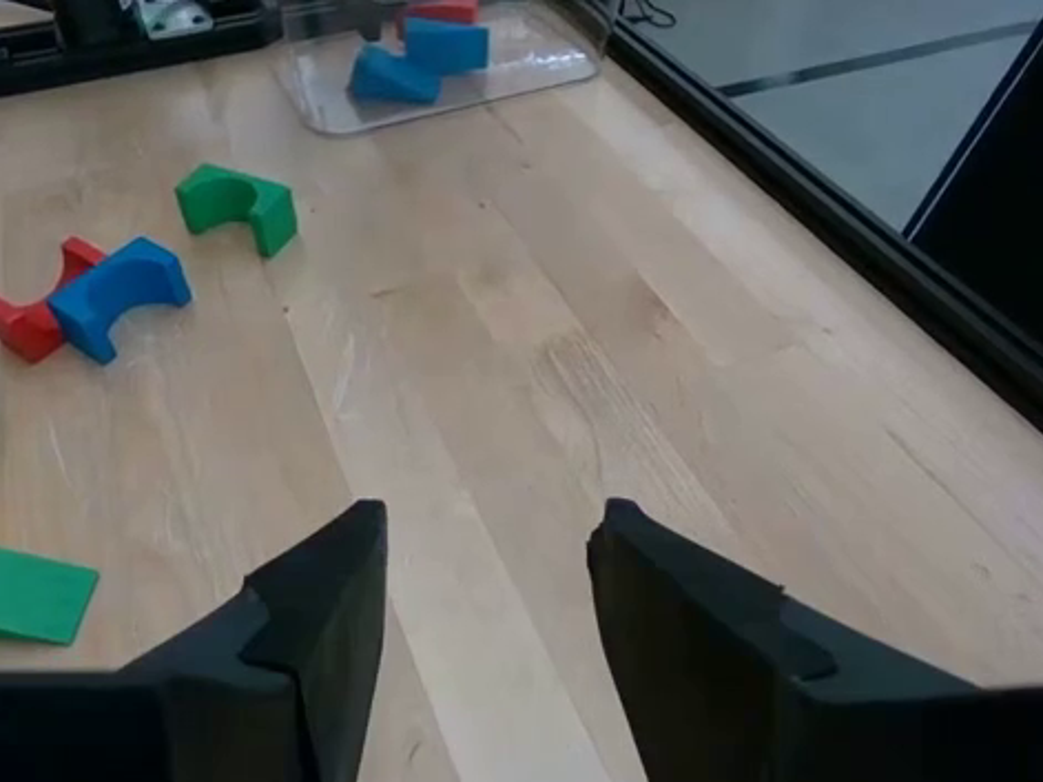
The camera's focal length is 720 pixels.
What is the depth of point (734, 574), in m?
0.079
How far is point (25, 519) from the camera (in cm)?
30.1
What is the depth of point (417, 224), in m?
0.422
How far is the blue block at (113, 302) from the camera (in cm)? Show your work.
Actual size ≈ 6.6 cm
Edge pixels: (66, 339), (173, 257)
Size in the image = √((173 − 66)² + (339 − 257)²) = 135 px
Depth = focal length × actual size / size in the image = 720 × 6.6 / 135 = 35.2 cm
